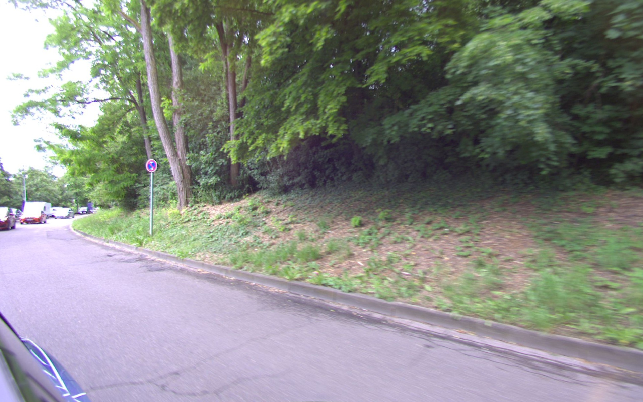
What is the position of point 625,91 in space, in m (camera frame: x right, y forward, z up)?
(5.77, 6.24, 1.96)

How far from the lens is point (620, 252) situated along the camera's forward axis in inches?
165

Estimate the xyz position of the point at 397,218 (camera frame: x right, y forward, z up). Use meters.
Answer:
(1.75, 7.24, -0.39)

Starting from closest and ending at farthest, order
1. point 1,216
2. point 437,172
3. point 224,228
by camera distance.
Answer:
point 437,172 → point 224,228 → point 1,216

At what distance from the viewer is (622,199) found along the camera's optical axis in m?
5.58

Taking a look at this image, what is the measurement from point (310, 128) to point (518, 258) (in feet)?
14.3

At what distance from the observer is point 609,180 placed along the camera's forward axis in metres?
6.33

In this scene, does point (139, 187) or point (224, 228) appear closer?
point (224, 228)

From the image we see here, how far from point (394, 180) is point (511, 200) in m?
3.39

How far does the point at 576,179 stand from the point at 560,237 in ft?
7.06

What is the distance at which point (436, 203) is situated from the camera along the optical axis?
7.42 metres

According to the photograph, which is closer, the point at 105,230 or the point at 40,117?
the point at 105,230

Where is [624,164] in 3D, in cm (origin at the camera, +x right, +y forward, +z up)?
(541, 588, 60)

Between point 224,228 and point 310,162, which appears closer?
point 224,228

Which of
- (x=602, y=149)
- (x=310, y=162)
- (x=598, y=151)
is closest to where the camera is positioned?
(x=598, y=151)

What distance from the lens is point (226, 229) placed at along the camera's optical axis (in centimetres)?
988

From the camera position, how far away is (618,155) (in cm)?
689

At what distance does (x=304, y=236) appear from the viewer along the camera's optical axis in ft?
25.1

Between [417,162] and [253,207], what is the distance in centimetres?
537

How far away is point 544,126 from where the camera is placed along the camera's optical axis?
163 inches

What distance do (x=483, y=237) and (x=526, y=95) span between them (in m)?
2.35

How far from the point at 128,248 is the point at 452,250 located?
10.4 metres

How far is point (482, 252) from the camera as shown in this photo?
5283 mm
